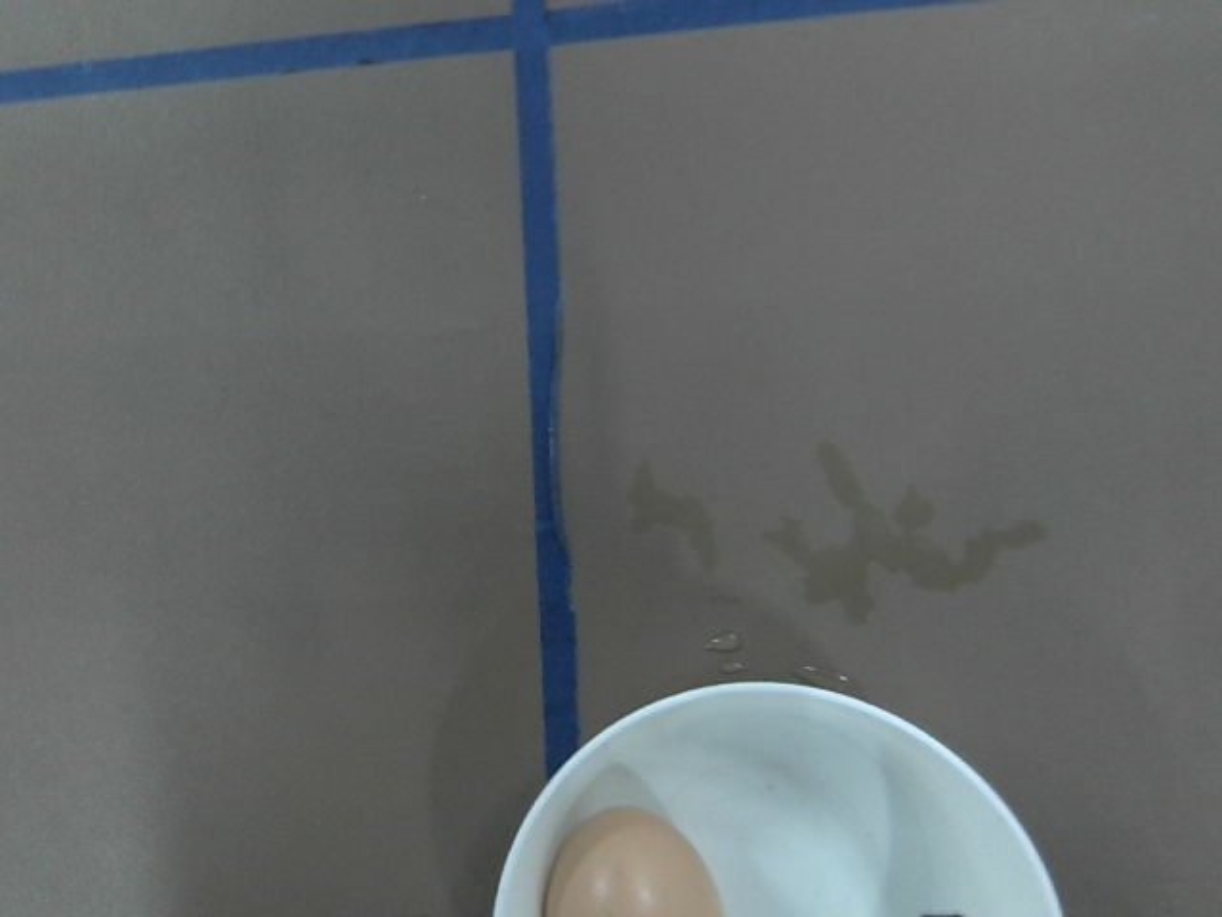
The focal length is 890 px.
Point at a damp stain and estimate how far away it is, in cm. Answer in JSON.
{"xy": [659, 507], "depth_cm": 23.9}
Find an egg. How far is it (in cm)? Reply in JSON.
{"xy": [625, 864], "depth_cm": 20.9}
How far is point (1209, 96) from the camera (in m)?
0.222
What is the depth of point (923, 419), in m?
0.230
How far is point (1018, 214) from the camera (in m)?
0.228
